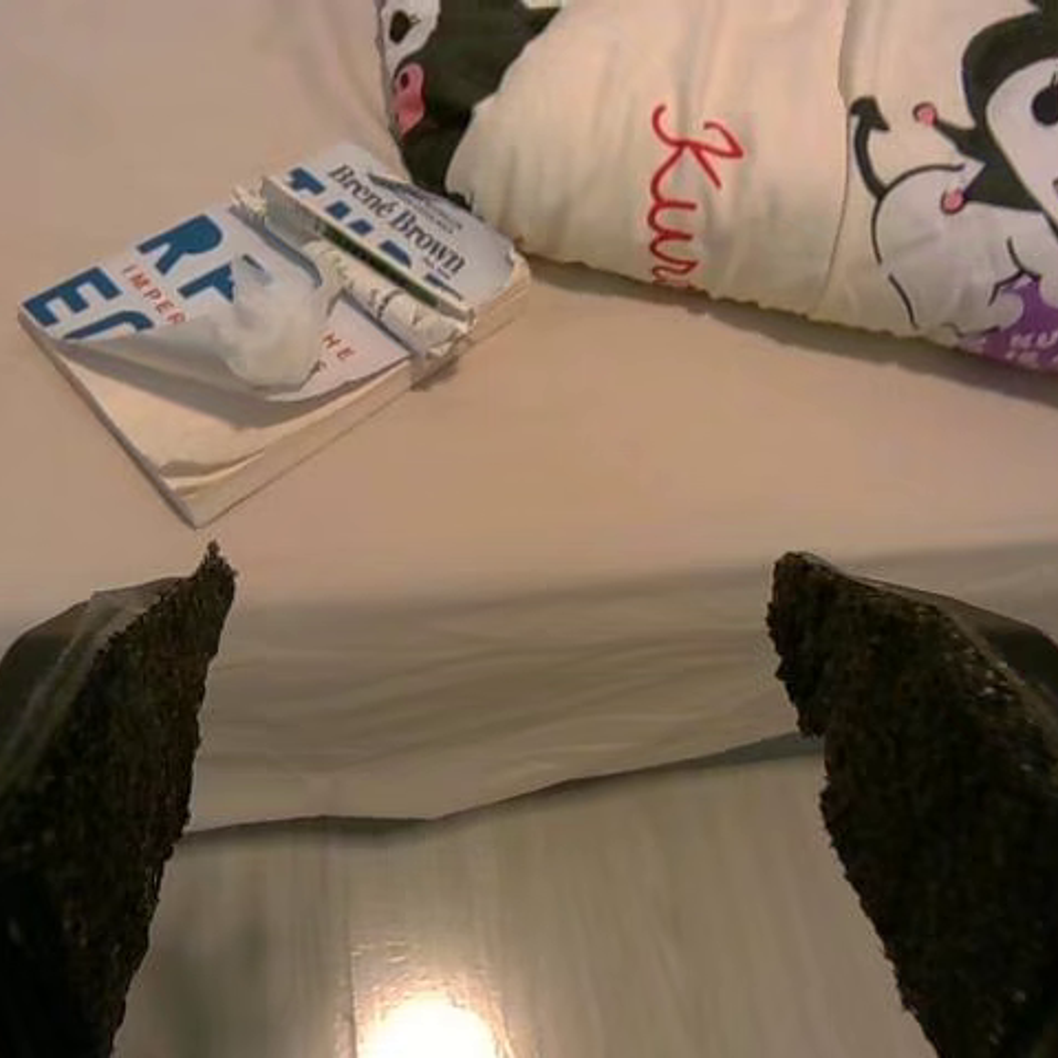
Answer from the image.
> What would you say the width of the book seen at (x=228, y=342) is?
A) 197 mm
B) 125 mm
A
